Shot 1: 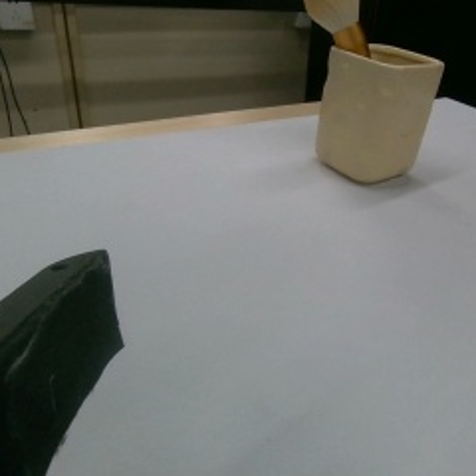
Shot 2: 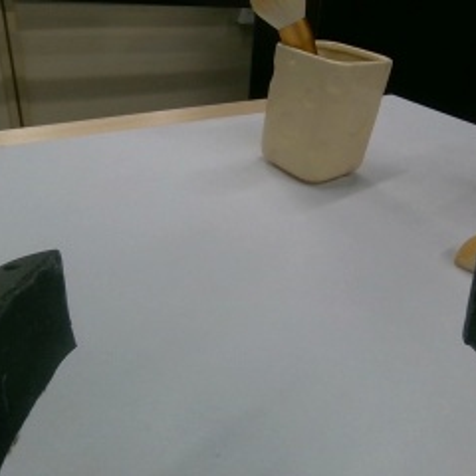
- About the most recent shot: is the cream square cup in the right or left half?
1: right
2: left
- 1
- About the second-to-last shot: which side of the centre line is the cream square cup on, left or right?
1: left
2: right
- 2
